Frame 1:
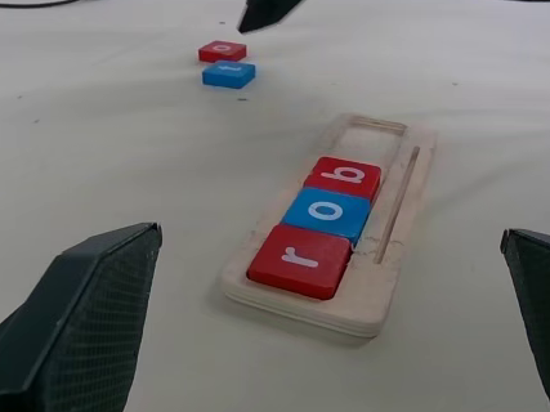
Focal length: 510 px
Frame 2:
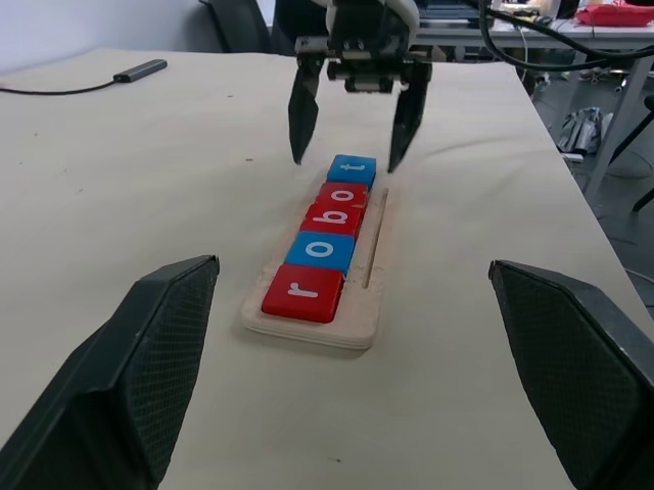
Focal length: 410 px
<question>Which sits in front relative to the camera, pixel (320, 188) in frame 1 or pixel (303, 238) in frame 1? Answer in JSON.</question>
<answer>{"answer": "pixel (303, 238) in frame 1"}</answer>
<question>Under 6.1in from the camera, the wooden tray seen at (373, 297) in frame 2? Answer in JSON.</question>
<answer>{"answer": false}</answer>
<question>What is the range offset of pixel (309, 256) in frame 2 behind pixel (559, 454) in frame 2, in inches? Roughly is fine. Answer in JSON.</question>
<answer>{"answer_in": 6}</answer>
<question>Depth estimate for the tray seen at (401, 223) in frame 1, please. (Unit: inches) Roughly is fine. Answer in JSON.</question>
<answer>{"answer_in": 9}</answer>
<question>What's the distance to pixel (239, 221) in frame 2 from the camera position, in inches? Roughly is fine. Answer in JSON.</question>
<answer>{"answer_in": 11}</answer>
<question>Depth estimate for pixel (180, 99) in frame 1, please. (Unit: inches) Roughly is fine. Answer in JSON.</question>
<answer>{"answer_in": 15}</answer>
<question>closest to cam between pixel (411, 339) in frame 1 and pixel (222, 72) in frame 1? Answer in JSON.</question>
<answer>{"answer": "pixel (411, 339) in frame 1"}</answer>
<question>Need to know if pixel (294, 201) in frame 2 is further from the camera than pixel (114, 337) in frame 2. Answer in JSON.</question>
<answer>{"answer": true}</answer>
